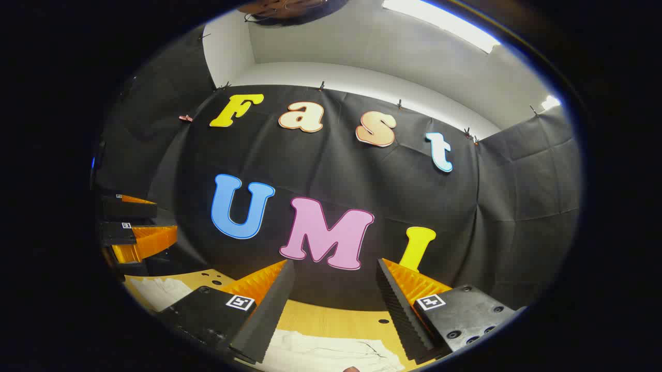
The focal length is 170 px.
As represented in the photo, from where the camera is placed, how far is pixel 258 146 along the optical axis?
77.7 cm

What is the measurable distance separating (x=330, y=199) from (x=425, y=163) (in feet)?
1.776

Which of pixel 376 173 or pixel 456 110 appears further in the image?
pixel 456 110

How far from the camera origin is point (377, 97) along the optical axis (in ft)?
3.487

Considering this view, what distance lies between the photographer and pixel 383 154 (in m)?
0.767

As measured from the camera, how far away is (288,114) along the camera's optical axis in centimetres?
84.9

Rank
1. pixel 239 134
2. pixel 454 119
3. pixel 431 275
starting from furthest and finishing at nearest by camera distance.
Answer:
1. pixel 454 119
2. pixel 239 134
3. pixel 431 275

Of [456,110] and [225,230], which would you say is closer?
[225,230]

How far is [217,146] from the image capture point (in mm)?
758

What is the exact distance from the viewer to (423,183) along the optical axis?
2.407ft

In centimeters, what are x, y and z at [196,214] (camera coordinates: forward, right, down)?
(65.9, -72.7, 15.0)

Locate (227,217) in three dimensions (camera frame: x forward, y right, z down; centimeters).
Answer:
(67.8, -50.3, 15.2)

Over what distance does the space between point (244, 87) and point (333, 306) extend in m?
1.810

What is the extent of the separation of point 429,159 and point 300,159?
678 mm

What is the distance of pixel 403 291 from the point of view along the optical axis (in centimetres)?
7.9

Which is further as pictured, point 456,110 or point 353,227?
point 456,110

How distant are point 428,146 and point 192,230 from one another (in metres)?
1.430

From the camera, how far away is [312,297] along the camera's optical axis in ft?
2.196

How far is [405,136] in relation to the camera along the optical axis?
0.814 meters

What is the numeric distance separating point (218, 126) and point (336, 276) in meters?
1.180

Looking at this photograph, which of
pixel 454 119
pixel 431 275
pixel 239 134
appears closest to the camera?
pixel 431 275

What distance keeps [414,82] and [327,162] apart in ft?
4.790

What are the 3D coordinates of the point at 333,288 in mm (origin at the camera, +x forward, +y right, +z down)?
(665, 9, 536)
